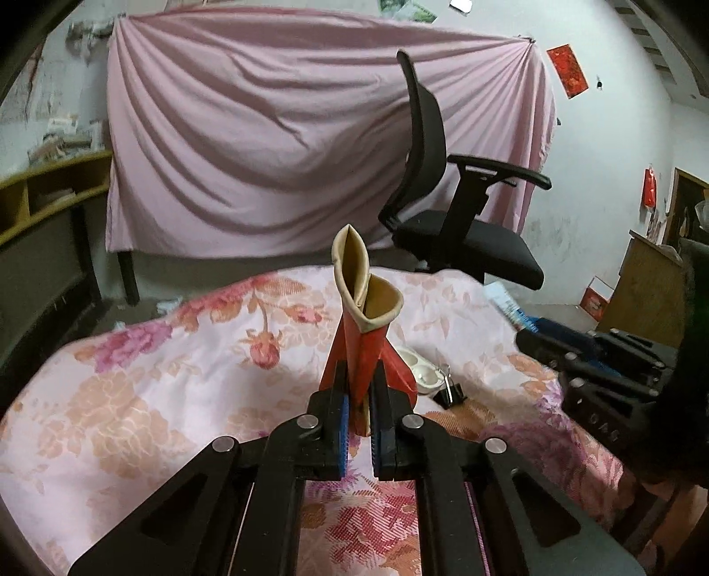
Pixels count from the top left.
Prompt: Quick one: depth of the spot at (138, 218)? Roughly is fine.
Response: I'd say 753 mm.

Prompt: Compared with the crushed red carton at (364, 328), is the spot at (568, 325) closer to the camera? Reply YES or NO.
Response: NO

Prompt: is the floral tablecloth at (155, 377) further away than 300 mm from cam
Reply YES or NO.
Response: NO

Prompt: Which is farther out, the spot at (309, 82) or the spot at (565, 447)?
Response: The more distant is the spot at (309, 82).

Prompt: Which sits further from the lens, the spot at (335, 73) or the spot at (455, 314)?
Response: That would be the spot at (335, 73).

Prompt: How far into the scene is the spot at (341, 406), counting from the camera? Roughly is fine.
Response: The camera is 83 mm from the spot at (341, 406).

